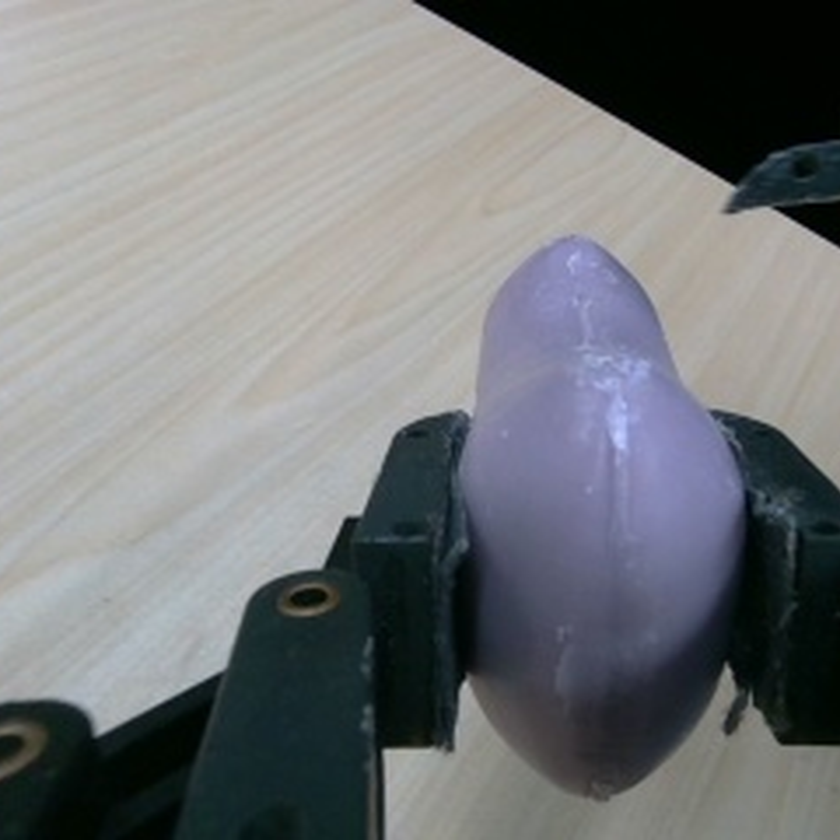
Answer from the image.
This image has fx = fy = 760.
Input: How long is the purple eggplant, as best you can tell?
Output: 7.4 centimetres
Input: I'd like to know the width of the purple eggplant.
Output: 2.9 centimetres
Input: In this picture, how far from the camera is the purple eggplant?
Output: 7.4 centimetres
